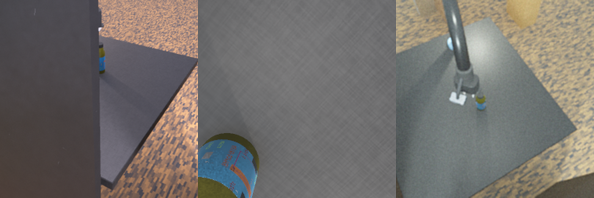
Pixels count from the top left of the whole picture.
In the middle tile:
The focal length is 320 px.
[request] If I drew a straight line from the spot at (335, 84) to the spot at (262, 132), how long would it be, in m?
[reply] Approximately 0.059 m
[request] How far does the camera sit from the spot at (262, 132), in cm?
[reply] Approximately 21.9 cm
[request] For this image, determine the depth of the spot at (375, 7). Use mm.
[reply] Approximately 206 mm
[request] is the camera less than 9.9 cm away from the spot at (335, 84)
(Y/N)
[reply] N
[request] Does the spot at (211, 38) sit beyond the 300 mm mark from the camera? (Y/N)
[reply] N
